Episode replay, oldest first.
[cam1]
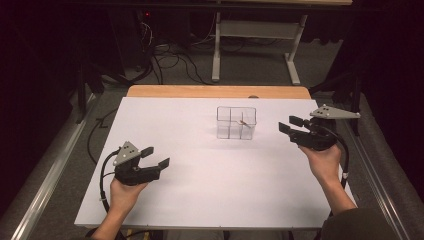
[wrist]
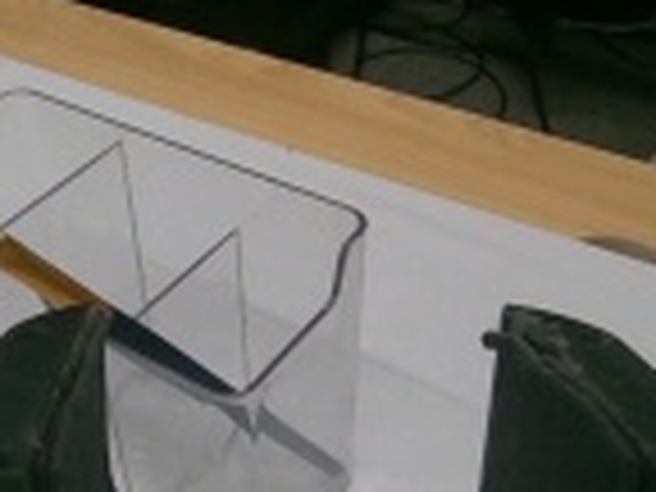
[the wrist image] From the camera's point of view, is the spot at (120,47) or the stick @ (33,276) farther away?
the spot at (120,47)
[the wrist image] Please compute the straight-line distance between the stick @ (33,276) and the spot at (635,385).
about 16.2 cm
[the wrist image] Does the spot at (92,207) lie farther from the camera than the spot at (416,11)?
no
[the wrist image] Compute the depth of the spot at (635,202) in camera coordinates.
about 46.4 cm
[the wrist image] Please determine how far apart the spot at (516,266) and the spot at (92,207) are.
about 17.9 cm
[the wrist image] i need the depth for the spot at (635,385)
about 9.0 cm
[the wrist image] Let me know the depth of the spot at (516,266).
about 39.4 cm
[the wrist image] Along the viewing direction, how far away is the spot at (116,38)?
about 58.3 cm
